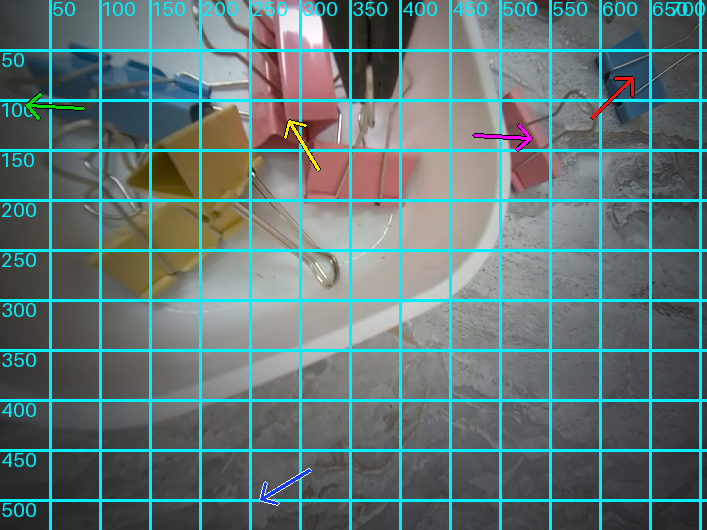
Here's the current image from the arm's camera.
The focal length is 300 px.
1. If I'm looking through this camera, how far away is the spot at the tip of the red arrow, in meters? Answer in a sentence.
The spot at the tip of the red arrow sits about 0.193m away.
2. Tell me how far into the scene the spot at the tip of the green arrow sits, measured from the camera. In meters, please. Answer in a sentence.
That's 0.122m.
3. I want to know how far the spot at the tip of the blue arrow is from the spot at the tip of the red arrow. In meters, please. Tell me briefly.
Around 0.326m.
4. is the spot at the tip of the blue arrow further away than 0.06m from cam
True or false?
True
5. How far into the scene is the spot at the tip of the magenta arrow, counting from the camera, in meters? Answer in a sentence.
The camera is 0.154m from the spot at the tip of the magenta arrow.
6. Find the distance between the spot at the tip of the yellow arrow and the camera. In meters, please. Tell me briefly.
Around 0.122m.
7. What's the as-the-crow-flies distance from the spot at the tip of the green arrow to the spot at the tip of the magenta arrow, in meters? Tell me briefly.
Straight line: 0.225m.
